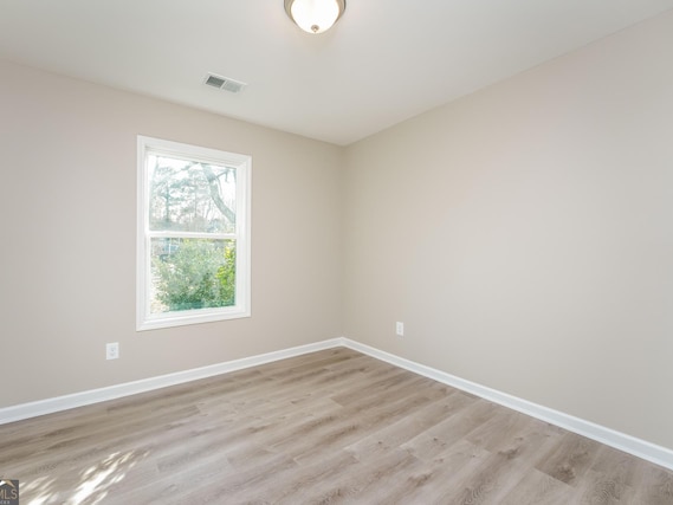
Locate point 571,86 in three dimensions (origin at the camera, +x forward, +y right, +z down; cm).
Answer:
(222, 159, -113)

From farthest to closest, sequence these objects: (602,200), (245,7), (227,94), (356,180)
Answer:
(356,180)
(227,94)
(602,200)
(245,7)

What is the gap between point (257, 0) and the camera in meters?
1.69

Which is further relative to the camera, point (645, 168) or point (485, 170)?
point (485, 170)

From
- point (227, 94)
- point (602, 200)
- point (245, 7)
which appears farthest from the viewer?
point (227, 94)

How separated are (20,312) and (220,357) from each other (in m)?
1.56

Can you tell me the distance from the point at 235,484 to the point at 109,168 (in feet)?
8.09

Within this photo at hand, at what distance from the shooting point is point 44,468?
1.66m

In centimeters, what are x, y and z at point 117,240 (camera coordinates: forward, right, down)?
(251, -181, -10)

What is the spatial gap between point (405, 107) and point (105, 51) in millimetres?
2394

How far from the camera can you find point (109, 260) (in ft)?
8.13

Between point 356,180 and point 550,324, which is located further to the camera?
point 356,180

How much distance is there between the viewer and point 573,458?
193 cm

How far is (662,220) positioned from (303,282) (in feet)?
9.65

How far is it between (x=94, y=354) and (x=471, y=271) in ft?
10.4

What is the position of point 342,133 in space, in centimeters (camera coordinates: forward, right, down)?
(361, 6, -137)

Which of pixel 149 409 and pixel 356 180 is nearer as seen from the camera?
pixel 149 409

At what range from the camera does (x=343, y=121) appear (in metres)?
3.27

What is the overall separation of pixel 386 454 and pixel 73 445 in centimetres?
193

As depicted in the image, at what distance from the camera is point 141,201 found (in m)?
2.62

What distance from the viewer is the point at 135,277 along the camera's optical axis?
259cm

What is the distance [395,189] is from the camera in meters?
3.42

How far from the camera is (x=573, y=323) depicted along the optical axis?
7.29 feet
